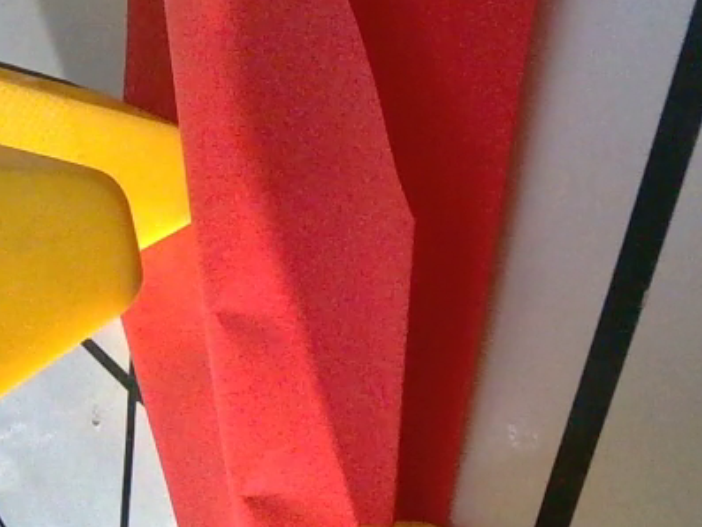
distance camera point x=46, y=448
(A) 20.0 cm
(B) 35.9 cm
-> A
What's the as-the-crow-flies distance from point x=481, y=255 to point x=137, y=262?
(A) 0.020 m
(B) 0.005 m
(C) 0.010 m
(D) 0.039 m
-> D
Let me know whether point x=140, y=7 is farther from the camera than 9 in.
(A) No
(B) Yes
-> A
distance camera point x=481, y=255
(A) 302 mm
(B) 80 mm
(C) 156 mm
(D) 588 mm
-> B
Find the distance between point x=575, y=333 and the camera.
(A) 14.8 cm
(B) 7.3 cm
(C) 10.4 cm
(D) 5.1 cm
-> B
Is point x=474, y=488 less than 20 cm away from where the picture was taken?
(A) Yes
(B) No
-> A
